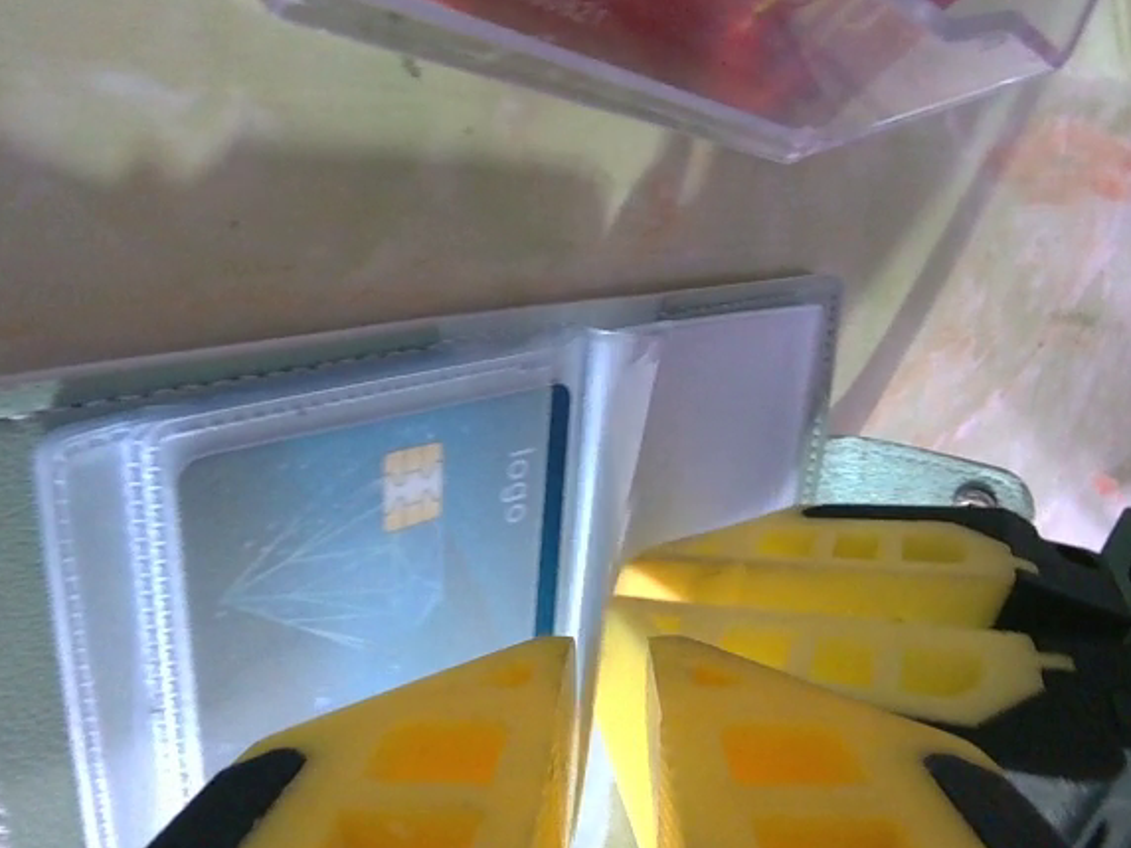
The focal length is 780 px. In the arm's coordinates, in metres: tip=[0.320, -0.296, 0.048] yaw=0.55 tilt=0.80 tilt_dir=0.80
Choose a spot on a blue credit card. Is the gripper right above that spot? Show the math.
Blue credit card: pixel (366, 538)
Where the gripper would land: (488, 547)
Error right in the image: about -0.018 m
Error up in the image: about 0.009 m
Image right, in the arm's axes = (cos(yaw), sin(yaw)) = (cos(0.55), sin(0.55)) = (0.853, 0.523)
Image up, in the arm's axes = (-sin(yaw), cos(yaw)) = (-0.523, 0.853)
Move = error right * image right + error up * image up = -0.018 * (0.853, 0.523) + 0.009 * (-0.523, 0.853) = (-0.020, -0.002) m
New position = tip + move = (0.320, -0.296) + (-0.020, -0.002) = (0.300, -0.298) m
Distance to move = sqrt((-0.020)^2 + (-0.002)^2) = 0.02010 m
Lined up (within 0.02 m)? 0.02010 >= 0.02, so no
